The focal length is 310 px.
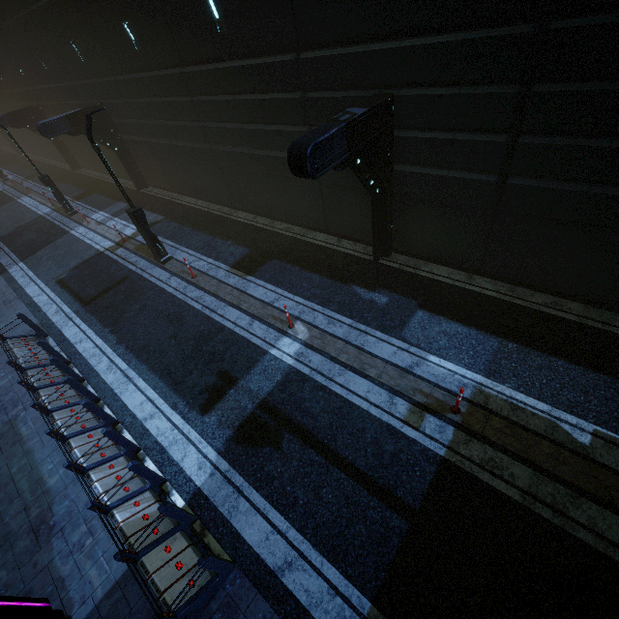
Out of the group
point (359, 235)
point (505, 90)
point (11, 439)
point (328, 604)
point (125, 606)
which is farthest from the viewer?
point (359, 235)

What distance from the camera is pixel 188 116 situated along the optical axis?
13.6 metres

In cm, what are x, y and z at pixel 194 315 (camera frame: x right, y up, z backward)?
(-399, -22, -1078)

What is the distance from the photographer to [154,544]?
5570 mm

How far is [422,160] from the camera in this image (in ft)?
27.8

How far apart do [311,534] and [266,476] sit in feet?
4.73

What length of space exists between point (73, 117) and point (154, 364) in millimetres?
16171

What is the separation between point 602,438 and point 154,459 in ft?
31.4

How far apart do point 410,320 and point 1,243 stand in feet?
78.1

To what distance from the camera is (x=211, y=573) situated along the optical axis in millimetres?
5422

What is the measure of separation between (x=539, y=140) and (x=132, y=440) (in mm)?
11772

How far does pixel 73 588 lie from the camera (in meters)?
5.88

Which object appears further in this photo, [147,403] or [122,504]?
[147,403]

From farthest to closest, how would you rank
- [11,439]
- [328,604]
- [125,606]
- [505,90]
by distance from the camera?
1. [11,439]
2. [505,90]
3. [125,606]
4. [328,604]

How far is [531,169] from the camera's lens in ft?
23.2

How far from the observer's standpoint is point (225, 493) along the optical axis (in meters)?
6.57

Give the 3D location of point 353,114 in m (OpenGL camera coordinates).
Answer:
(1.01, 4.47, -7.10)

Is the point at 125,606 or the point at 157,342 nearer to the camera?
the point at 125,606

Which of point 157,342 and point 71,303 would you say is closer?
point 157,342

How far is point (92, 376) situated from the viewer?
9.62 meters

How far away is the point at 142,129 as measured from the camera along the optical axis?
54.6 feet

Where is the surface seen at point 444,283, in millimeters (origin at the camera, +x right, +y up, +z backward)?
(4247, 807, -9742)

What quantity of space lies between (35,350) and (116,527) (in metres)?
7.58
